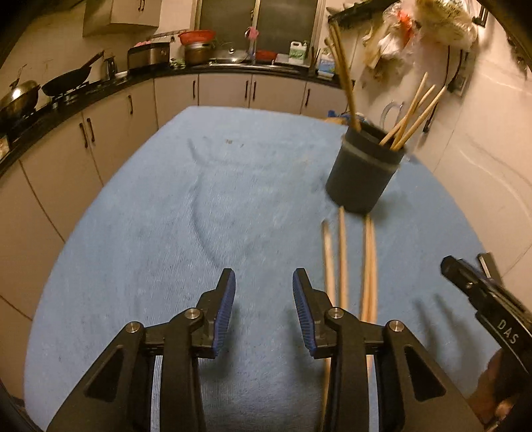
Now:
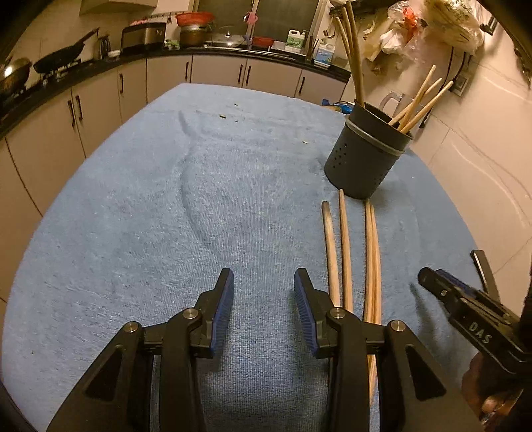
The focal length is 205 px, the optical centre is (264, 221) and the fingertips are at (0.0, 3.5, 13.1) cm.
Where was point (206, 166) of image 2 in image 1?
[215, 192]
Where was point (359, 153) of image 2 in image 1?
[356, 171]
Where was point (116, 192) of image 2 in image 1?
[134, 219]
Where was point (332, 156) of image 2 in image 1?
[332, 175]
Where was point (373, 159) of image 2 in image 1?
[370, 176]
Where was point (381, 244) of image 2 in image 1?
[380, 257]
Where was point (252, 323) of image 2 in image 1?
[256, 331]
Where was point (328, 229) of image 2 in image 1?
[327, 247]
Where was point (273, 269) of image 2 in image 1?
[275, 285]
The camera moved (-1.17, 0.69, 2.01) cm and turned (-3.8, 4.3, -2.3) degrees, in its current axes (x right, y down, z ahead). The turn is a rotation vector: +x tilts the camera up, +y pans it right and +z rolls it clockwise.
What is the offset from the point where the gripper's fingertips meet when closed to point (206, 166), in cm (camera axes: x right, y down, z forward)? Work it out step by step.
Same point in image 1: (215, 192)
Lens distortion: small
Without the rotation = (215, 192) rotated by (3.8, -4.3, 2.3) degrees = (199, 175)
Shift in y = 175 - 166 = 9 px, too small to triangulate
Estimated depth ≈ 20.6 cm
Right of the camera ≈ -6.2 cm
Down from the camera ≈ -5.9 cm
From the fingertips = (right, down, depth) - fingertips = (-6.2, -5.9, 20.6) - (0.0, 3.5, 13.1) = (-6.2, -9.4, 7.5) cm
Between the fingers? no
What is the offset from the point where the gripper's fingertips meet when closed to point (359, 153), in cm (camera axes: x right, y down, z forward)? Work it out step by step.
Same point in image 1: (356, 171)
Lens distortion: too large to triangulate
Estimated depth ≈ 19.4 cm
Right of the camera ≈ 10.2 cm
Down from the camera ≈ -7.3 cm
From the fingertips = (right, down, depth) - fingertips = (10.2, -7.3, 19.4) - (0.0, 3.5, 13.1) = (10.2, -10.8, 6.3) cm
Between the fingers? no
